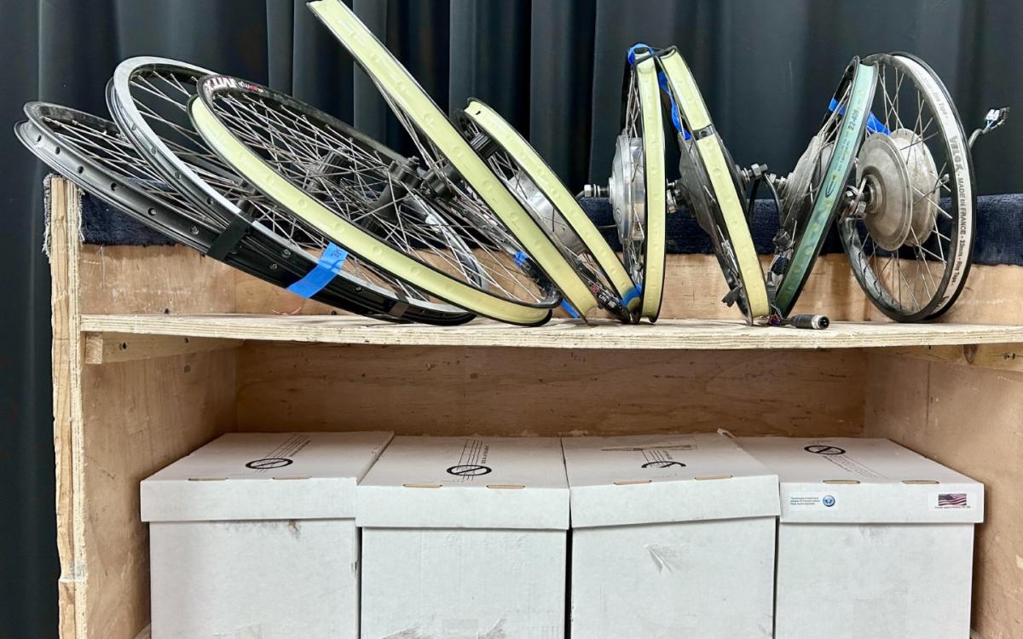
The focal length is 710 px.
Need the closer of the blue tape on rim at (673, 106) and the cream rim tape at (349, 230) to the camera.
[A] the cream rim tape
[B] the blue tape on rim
A

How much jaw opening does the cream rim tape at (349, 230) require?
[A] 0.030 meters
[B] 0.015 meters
A

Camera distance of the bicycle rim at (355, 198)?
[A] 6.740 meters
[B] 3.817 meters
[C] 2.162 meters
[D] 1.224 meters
D

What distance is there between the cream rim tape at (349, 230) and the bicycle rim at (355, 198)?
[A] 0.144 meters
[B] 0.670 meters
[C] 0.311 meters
C

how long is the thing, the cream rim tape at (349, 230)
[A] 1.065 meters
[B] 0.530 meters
B

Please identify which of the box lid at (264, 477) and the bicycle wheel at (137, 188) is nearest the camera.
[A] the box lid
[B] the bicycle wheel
B

